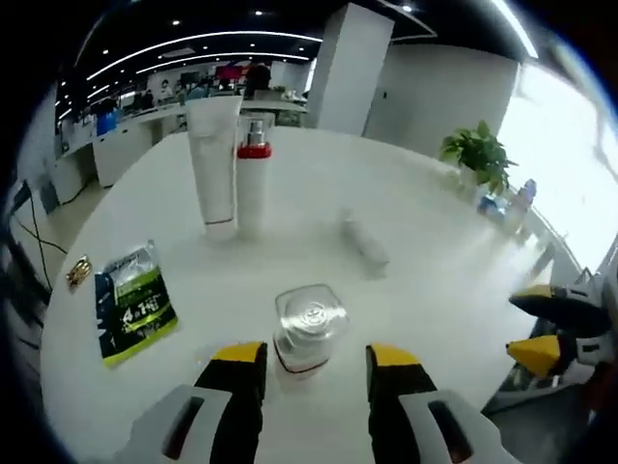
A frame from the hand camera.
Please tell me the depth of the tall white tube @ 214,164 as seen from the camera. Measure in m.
0.183 m
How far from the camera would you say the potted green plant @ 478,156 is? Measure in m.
0.613 m
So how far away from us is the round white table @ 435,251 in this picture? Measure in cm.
34.2 cm
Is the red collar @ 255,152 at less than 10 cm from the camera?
no
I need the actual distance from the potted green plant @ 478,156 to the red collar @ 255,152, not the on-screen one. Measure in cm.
93.0 cm
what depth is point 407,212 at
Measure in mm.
429 mm
